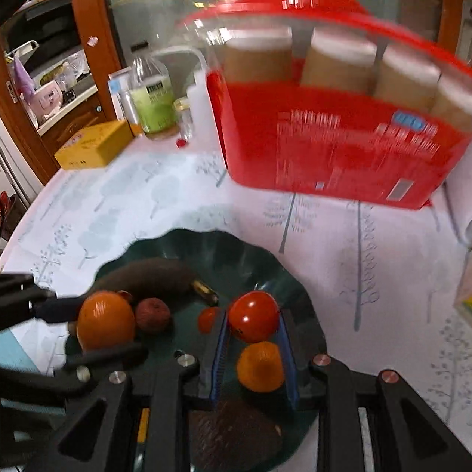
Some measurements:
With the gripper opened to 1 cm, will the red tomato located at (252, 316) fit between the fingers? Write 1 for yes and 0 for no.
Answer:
0
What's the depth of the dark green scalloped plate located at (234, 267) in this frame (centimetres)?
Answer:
20.8 cm
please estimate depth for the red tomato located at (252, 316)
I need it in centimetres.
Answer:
10.9 cm
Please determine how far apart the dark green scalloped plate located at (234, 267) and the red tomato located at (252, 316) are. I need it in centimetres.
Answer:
10.2 cm
